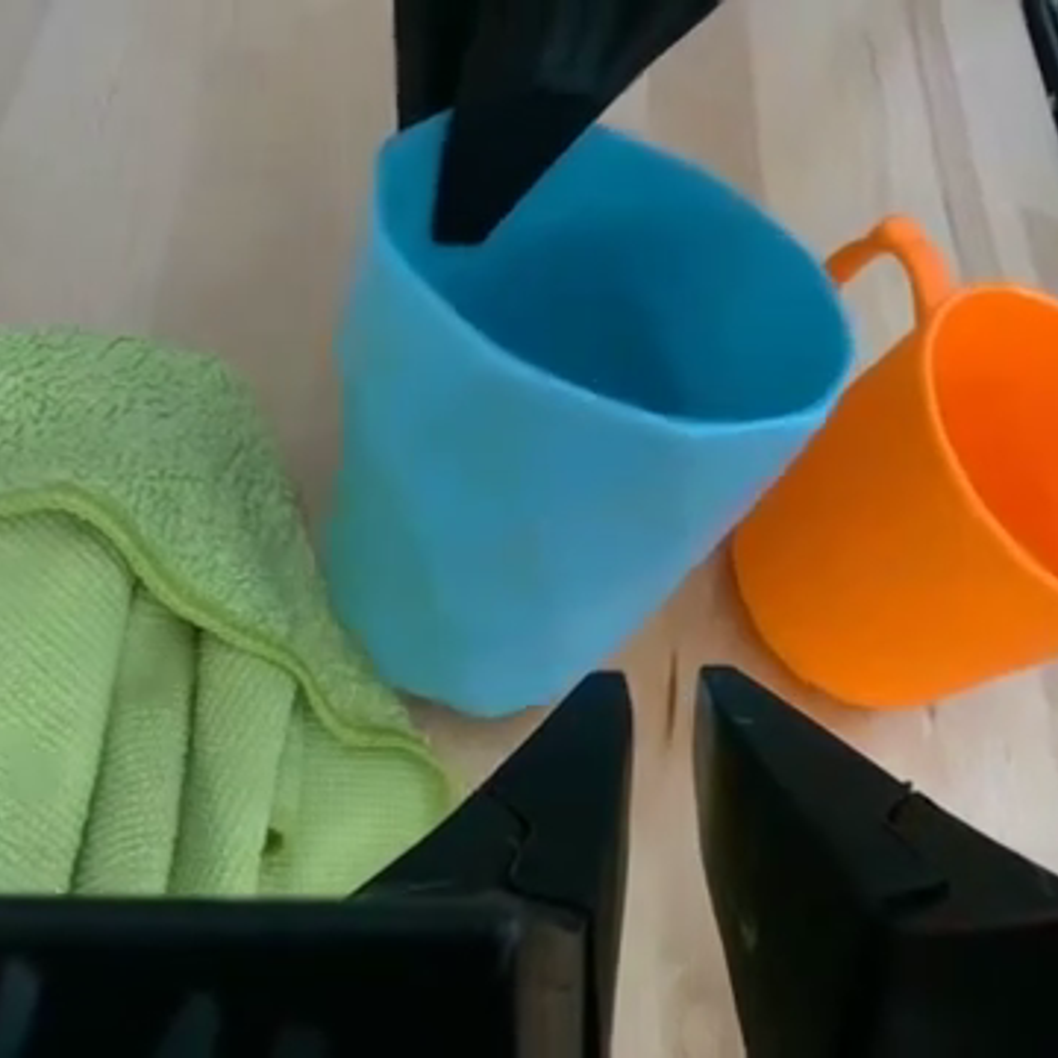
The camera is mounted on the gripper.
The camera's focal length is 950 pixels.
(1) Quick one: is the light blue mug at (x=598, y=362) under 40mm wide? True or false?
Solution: false
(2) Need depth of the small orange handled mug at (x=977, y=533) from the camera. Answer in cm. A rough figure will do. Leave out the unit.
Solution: 19
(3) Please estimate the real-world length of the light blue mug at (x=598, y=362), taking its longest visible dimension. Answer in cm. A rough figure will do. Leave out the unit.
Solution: 12
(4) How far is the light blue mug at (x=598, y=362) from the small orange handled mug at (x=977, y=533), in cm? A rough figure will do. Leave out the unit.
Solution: 9
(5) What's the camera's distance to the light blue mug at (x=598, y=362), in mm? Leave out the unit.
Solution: 209
